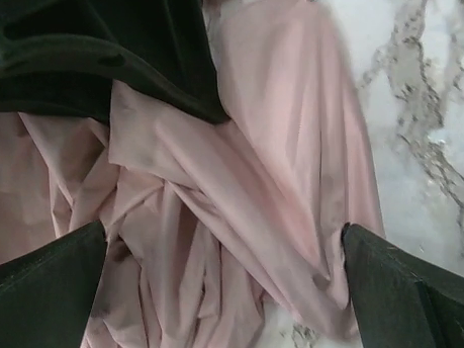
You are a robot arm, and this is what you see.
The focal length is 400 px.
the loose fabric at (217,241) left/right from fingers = 0.1 in to the left
